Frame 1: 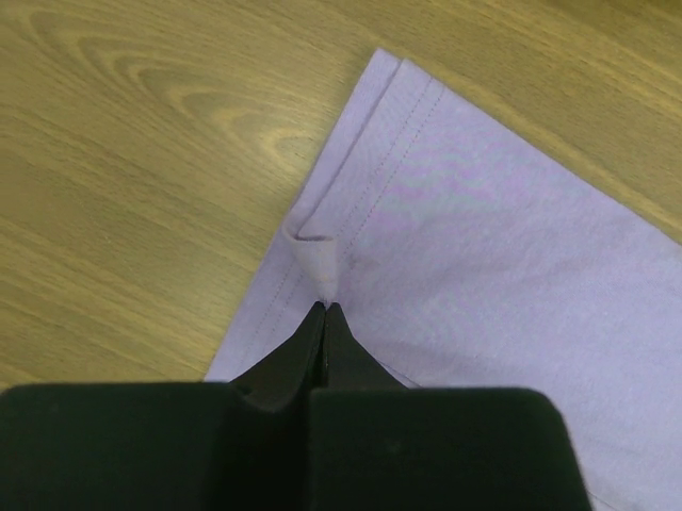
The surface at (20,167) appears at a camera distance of 18.8 cm.
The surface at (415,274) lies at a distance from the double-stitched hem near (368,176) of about 4.9 cm.
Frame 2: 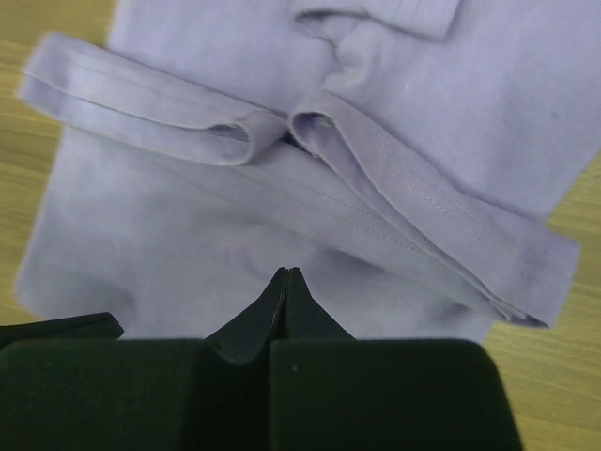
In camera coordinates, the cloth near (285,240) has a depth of 17.8 cm.
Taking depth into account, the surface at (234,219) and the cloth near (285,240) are 2.7 cm apart.
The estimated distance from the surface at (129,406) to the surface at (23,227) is 24.4 cm.
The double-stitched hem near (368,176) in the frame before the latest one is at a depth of 18.5 cm.
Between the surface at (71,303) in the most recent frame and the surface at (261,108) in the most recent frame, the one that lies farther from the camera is the surface at (71,303) in the most recent frame.
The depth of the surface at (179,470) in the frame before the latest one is 3.0 cm.
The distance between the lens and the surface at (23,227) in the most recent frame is 22.1 cm.
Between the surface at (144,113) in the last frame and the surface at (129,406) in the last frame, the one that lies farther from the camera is the surface at (144,113) in the last frame.
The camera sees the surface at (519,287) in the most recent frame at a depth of 14.0 cm.
